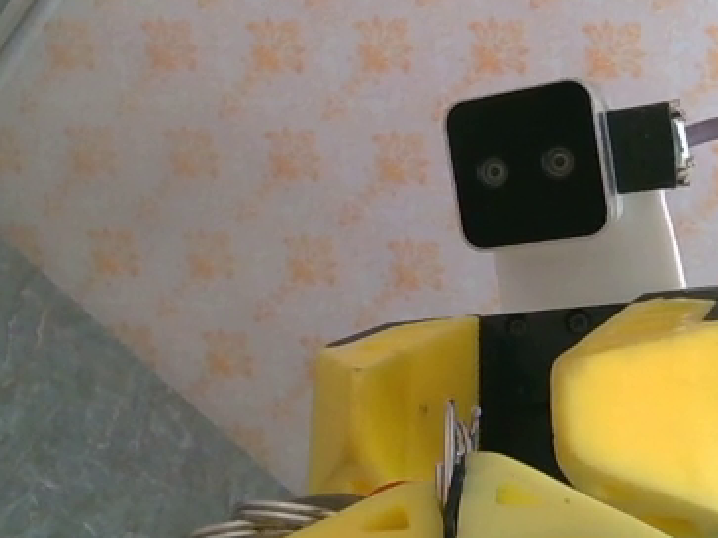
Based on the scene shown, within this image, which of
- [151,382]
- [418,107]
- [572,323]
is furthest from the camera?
[151,382]

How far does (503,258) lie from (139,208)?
0.571 meters

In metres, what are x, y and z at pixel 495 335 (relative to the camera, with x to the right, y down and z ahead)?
(0.035, 0.017, 0.197)

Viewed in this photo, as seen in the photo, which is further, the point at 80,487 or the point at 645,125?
the point at 80,487

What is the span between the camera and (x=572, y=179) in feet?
0.646

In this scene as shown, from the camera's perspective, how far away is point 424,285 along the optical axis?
26.83 inches

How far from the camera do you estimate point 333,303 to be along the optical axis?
707 mm

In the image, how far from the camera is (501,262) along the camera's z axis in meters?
0.213

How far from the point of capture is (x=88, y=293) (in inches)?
30.11

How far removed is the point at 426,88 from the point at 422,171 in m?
0.070

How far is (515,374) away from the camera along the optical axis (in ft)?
0.638

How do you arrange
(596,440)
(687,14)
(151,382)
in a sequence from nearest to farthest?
1. (596,440)
2. (687,14)
3. (151,382)

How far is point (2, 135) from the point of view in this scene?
742 millimetres

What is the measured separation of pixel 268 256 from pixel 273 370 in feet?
0.358

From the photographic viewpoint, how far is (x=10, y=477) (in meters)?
0.541

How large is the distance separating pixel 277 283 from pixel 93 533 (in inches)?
9.98

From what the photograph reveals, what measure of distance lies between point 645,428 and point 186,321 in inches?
26.23

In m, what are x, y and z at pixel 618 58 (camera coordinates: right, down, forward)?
(0.206, -0.168, 0.592)

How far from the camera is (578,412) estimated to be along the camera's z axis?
111mm

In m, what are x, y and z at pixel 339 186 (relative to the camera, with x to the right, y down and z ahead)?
(-0.016, -0.072, 0.677)

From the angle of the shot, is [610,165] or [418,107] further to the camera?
[418,107]

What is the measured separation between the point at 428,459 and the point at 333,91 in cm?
54.0

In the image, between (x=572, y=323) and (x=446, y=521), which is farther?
(x=572, y=323)
